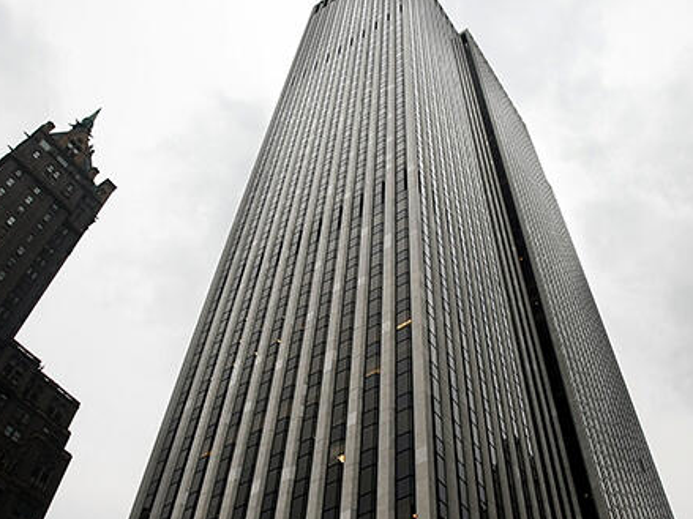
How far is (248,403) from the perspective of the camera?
64.5 meters

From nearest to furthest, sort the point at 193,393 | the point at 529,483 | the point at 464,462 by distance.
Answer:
the point at 464,462 < the point at 529,483 < the point at 193,393

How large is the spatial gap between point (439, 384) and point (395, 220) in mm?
25255

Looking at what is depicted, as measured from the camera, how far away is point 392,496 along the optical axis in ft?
145

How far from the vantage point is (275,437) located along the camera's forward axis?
189 ft

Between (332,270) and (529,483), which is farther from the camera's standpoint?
(332,270)

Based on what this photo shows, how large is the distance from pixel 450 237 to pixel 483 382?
20178 mm

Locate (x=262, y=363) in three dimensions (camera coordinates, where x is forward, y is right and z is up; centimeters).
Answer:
(6837, -805, -1016)

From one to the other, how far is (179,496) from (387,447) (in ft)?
70.7

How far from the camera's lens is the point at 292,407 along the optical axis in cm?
5891

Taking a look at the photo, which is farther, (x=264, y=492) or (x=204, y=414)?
(x=204, y=414)

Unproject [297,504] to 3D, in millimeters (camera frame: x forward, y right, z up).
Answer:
(49209, -3413, -17283)

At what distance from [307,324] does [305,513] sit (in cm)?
2341

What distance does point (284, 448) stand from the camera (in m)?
55.4

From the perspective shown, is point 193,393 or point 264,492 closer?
point 264,492

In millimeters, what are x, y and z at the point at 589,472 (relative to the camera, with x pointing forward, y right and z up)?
(77272, 27656, -24266)

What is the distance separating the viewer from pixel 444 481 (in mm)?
44958

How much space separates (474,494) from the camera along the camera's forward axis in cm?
4713

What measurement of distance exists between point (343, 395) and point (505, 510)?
50.2 ft

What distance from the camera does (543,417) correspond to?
74.9 metres

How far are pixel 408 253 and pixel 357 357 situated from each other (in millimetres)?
13622

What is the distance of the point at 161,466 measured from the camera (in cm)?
6628

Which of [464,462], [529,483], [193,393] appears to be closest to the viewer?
[464,462]
